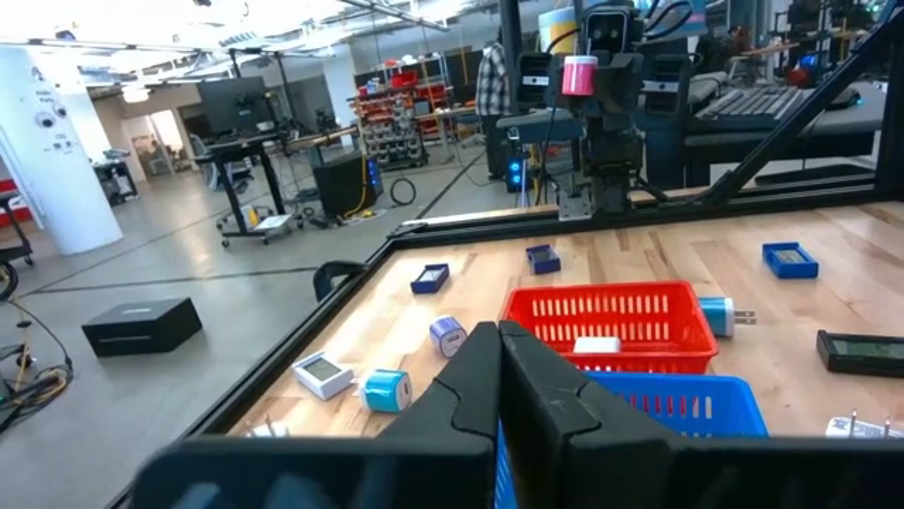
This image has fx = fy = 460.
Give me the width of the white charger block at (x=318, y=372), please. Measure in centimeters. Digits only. 3.3
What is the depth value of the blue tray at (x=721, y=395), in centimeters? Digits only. 26.4
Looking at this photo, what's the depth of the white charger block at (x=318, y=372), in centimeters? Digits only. 43.9
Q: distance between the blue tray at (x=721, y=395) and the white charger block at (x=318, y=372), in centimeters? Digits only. 33.7
